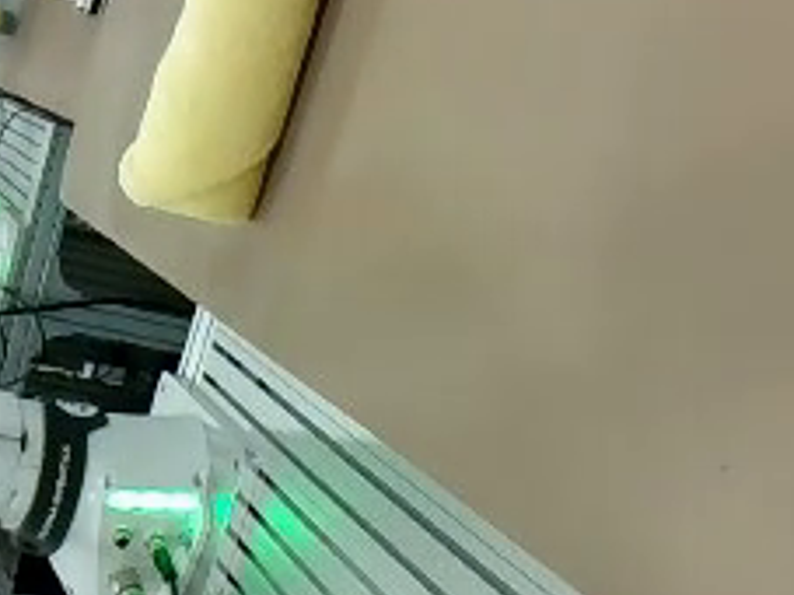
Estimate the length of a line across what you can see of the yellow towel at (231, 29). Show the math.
Physical size ~ 6.8 cm
Edge pixels: (184, 14), (304, 54)
Apparent size = sqrt((304 - 184)**2 + (54 - 14)**2) = 126 px
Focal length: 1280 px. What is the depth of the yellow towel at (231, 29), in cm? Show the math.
Depth = focal length * physical size / apparent size = 1280 * 6.8 / 126 = 69.1 cm
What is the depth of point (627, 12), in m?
0.442
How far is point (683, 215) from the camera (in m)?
0.398
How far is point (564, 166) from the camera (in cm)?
46.1
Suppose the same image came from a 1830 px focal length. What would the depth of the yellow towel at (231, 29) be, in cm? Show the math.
Depth = focal length * physical size / apparent size = 1830 * 6.8 / 126 = 98.8 cm
